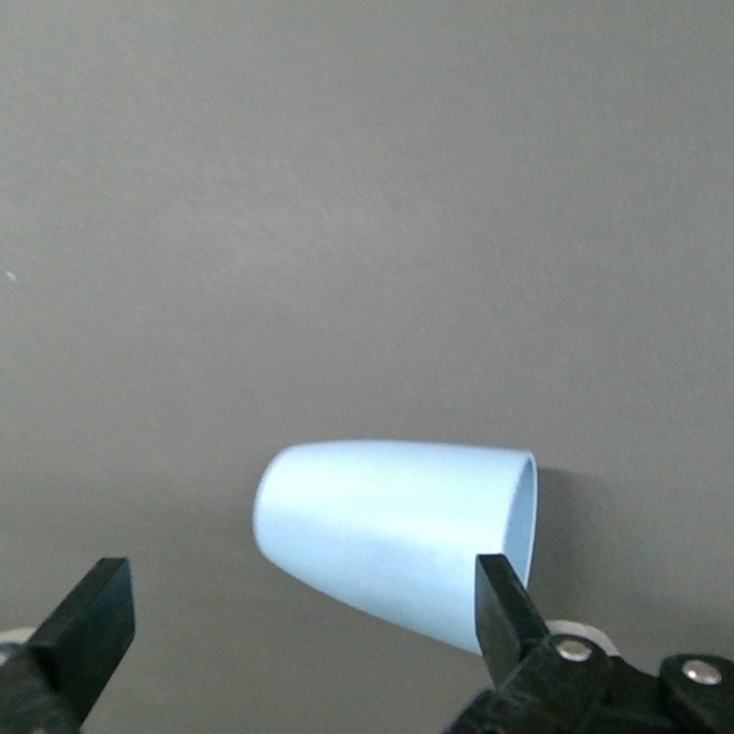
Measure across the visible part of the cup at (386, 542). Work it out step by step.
Real span ≈ 12.1 cm
Opposite edges: (253, 531), (532, 555)
Span in pixels = √((532 − 253)² + (555 − 531)²) = 280 px
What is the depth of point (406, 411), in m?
0.29
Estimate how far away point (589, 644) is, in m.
0.11
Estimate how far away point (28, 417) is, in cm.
37.4
